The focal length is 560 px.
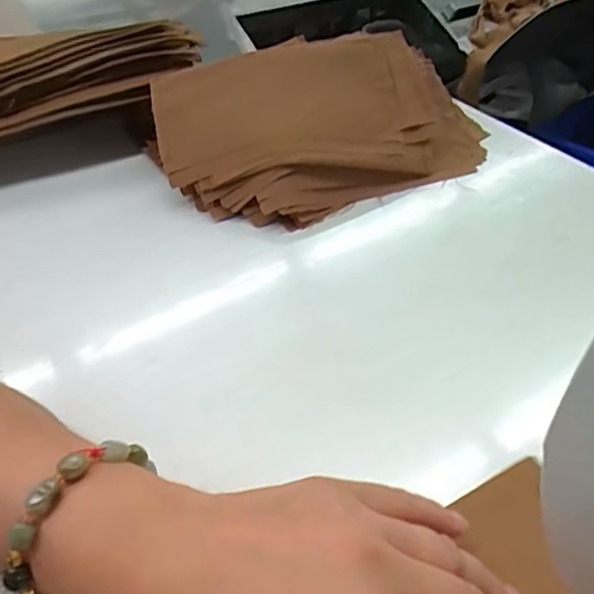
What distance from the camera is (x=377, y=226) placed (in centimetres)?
46.6

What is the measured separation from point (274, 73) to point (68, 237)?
0.723ft

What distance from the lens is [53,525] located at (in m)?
0.207

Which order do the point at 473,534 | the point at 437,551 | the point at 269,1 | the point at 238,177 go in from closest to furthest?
the point at 437,551, the point at 473,534, the point at 238,177, the point at 269,1

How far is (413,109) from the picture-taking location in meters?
0.483

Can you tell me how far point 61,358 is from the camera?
528 mm

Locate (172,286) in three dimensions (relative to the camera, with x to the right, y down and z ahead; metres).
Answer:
(-0.109, -0.009, 0.493)

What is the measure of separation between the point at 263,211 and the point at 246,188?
0.077 ft

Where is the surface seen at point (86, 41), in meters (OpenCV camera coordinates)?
(-0.185, -0.224, 0.490)

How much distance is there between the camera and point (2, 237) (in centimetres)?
46.1

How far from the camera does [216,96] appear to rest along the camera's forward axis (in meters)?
0.455

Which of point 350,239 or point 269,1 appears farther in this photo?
point 269,1

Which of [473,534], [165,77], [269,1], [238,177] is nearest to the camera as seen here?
[473,534]

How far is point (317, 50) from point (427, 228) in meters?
0.186

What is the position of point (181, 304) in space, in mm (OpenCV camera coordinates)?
(-104, 7, 503)

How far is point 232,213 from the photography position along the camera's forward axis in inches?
17.42

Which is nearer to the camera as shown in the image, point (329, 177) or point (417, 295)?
point (329, 177)

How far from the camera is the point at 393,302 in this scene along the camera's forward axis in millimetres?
534

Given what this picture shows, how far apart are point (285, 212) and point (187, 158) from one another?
0.304ft

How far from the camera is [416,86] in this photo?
49.4 centimetres

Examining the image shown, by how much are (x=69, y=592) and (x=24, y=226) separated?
0.336m

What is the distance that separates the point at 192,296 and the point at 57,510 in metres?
0.298

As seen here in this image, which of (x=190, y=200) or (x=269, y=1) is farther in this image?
(x=269, y=1)
